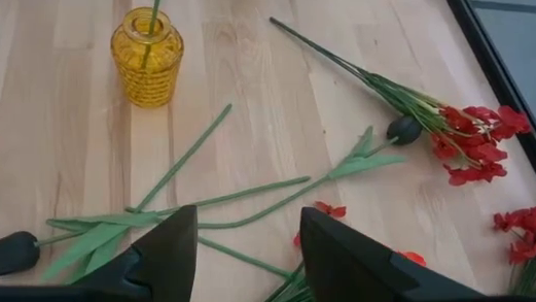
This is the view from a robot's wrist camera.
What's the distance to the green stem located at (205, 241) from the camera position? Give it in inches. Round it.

13 inches

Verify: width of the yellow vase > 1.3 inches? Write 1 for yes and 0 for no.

1

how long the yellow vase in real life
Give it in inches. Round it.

4 inches

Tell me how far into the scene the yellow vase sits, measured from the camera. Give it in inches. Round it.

13 inches

